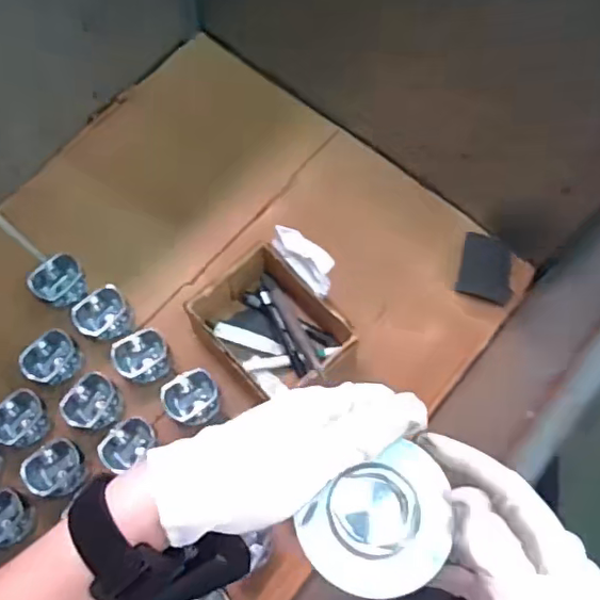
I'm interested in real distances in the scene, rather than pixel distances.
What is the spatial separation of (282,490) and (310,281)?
55.6cm

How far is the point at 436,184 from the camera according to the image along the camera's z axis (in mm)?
964

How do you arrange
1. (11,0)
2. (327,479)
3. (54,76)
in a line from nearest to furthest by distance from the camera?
(327,479), (11,0), (54,76)

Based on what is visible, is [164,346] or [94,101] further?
[94,101]

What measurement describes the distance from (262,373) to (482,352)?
32.3cm

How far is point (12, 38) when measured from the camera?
83.1 centimetres

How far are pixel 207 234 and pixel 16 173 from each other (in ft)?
1.002

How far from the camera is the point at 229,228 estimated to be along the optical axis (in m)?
0.994

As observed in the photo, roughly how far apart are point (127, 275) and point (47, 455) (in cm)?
29.9

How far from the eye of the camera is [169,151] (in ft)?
3.308

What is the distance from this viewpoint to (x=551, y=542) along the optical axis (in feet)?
0.924

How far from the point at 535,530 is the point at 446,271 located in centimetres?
69.2

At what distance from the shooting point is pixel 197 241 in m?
0.984

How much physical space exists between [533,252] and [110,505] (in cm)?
80.3

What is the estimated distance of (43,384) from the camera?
2.723ft

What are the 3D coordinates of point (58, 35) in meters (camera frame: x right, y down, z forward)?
(-0.355, -0.385, 0.893)

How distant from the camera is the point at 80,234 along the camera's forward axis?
37.21 inches

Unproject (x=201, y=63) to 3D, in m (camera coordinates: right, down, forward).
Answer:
(-0.167, -0.396, 1.036)

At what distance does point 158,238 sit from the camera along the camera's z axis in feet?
3.194

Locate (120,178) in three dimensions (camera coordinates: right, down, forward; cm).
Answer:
(-29.2, -19.6, 98.6)

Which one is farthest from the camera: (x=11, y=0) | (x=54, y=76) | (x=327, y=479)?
(x=54, y=76)

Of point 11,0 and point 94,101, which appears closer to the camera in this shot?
point 11,0

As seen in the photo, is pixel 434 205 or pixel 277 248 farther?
pixel 434 205
